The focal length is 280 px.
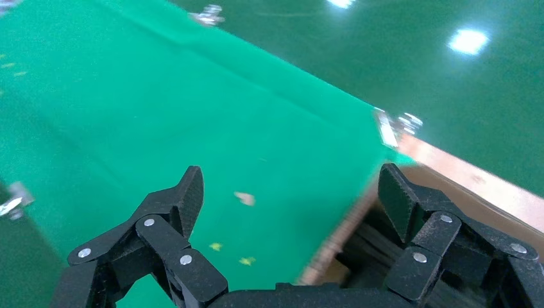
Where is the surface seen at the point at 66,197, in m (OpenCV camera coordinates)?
(-0.425, 0.082, 0.567)

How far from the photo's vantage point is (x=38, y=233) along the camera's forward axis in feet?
1.824

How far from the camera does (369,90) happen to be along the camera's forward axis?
0.501 meters

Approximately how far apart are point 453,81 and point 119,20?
0.764 metres

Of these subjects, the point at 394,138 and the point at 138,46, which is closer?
the point at 394,138

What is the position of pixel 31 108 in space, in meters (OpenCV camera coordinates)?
(-0.582, -0.118, 0.666)

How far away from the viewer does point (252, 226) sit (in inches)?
18.73

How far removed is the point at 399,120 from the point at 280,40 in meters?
0.289

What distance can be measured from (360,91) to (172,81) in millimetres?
394

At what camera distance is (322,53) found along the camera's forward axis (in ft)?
1.790

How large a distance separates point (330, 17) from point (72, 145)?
61.3cm

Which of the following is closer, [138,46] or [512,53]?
[512,53]

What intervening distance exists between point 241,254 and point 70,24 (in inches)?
29.78

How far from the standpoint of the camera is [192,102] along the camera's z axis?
1.895 feet

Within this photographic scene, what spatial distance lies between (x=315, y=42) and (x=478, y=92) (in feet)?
0.984

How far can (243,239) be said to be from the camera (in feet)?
1.550

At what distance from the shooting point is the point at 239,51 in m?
0.591

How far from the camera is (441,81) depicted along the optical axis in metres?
0.478

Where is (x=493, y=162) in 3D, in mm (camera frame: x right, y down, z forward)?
(335, 7, 422)

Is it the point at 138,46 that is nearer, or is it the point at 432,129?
the point at 432,129

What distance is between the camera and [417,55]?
0.502 m
